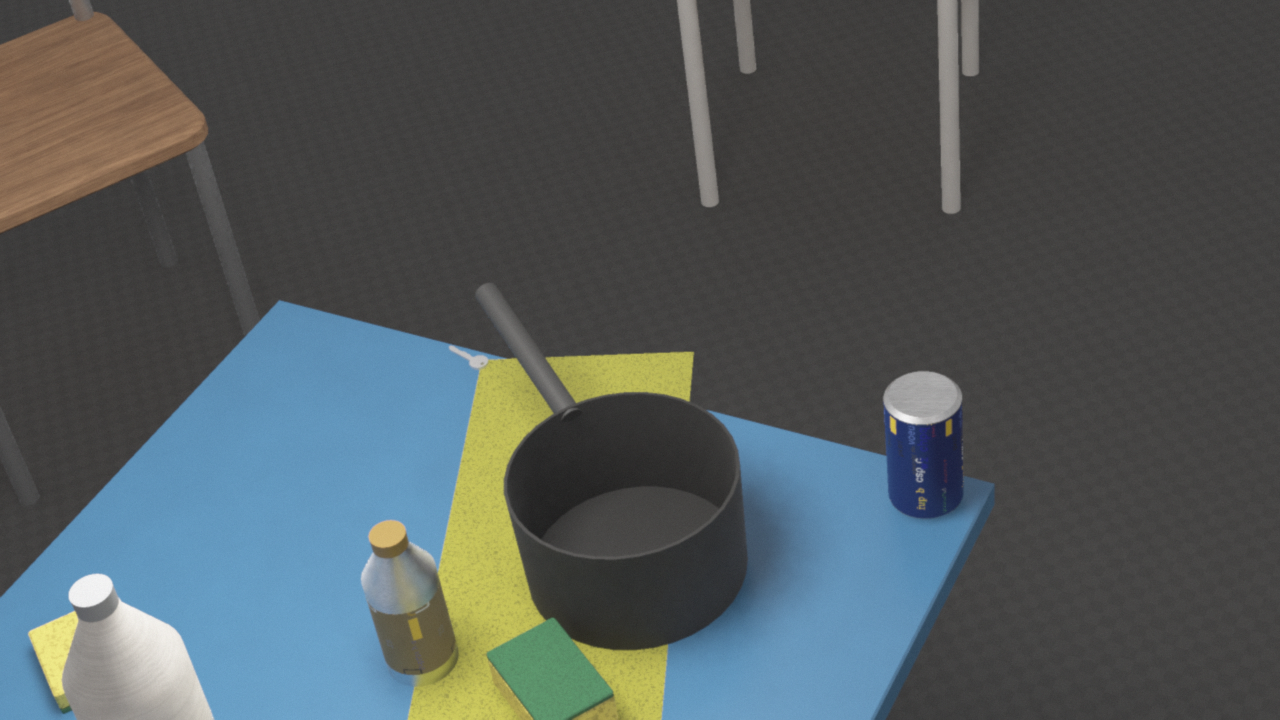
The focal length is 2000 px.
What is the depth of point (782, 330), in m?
2.926
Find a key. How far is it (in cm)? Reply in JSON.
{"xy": [474, 361], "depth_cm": 198.5}
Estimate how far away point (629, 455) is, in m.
1.798
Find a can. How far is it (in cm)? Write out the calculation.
Location: (924, 444)
Edge pixels: (921, 371), (926, 518)
Span in the image = √((926 - 921)² + (518 - 371)²) = 147 px
True span ≈ 13.2 cm
Distance = focal length × true span / span in the image = 2000 × 13.2 / 147 = 179.6 cm
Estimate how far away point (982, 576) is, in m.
2.522
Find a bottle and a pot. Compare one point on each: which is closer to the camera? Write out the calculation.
Bottle: pixel (408, 608), depth ≈ 161.8 cm
Pot: pixel (622, 506), depth ≈ 180.6 cm
Depths: 161.8 < 180.6
Closer to the camera: bottle
